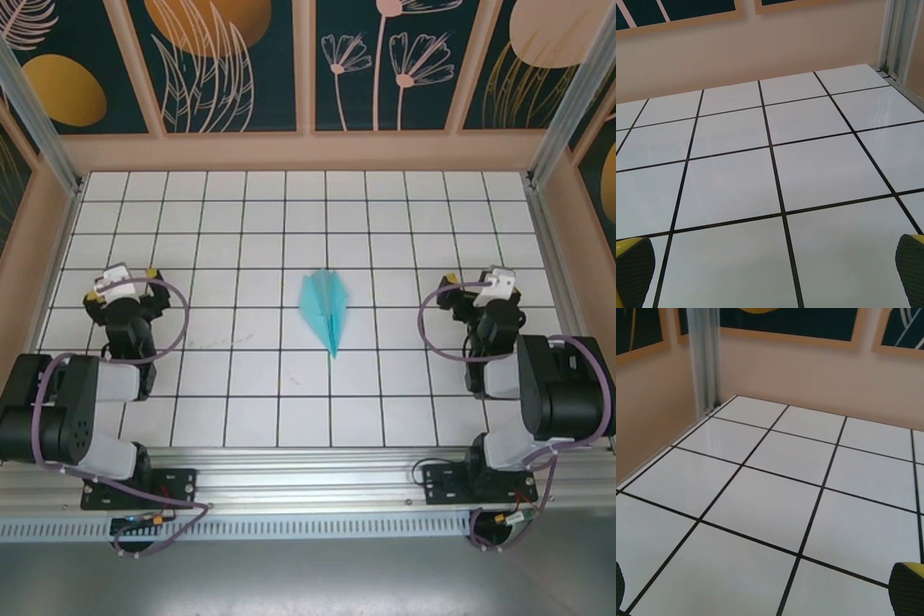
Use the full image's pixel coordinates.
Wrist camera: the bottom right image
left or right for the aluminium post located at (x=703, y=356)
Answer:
left
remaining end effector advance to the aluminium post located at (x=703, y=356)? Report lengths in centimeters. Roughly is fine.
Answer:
43
